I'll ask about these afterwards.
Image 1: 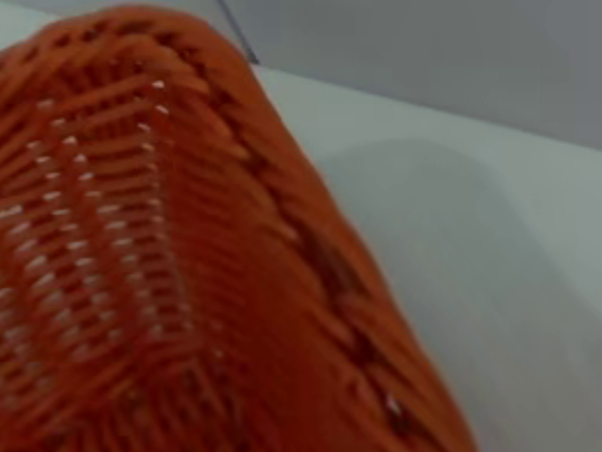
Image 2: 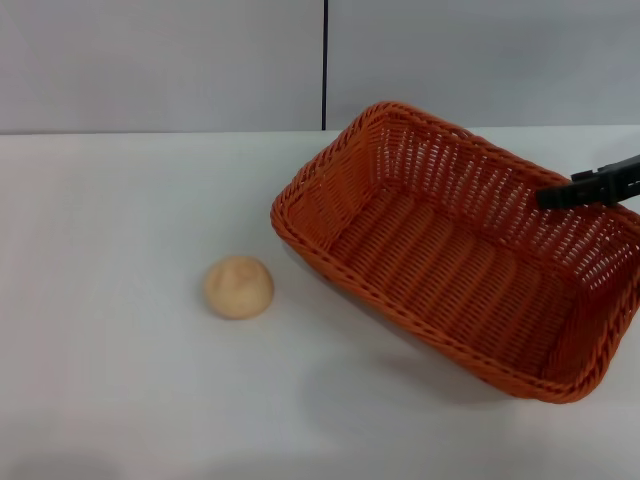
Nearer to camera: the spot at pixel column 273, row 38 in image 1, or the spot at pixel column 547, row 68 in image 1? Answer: The spot at pixel column 547, row 68 in image 1
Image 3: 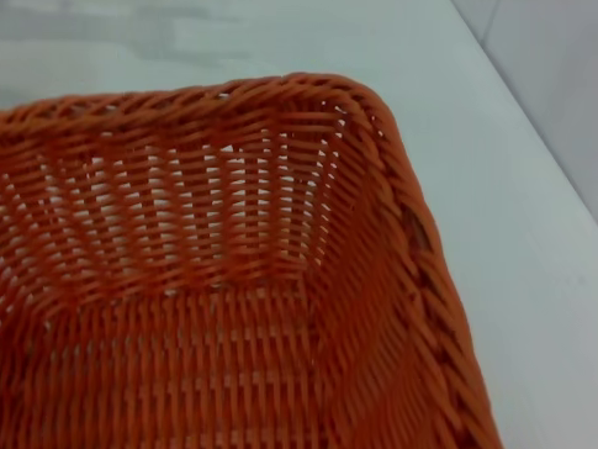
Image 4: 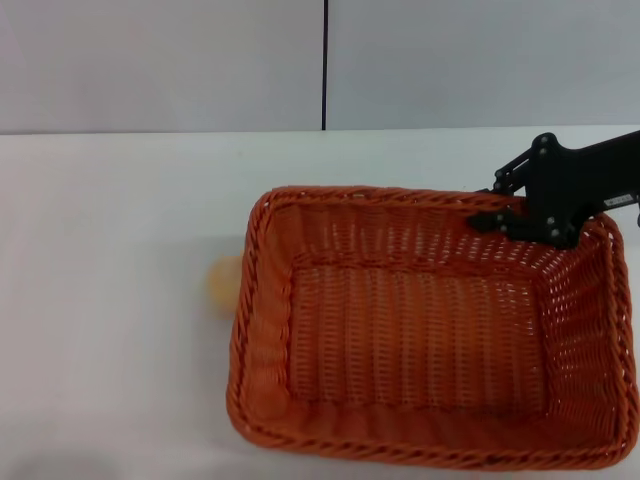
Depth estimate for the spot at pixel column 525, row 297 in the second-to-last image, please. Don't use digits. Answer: Forty-three centimetres
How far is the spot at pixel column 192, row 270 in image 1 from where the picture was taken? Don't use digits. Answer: Thirty-eight centimetres
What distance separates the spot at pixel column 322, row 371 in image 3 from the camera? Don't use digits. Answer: Thirty-five centimetres
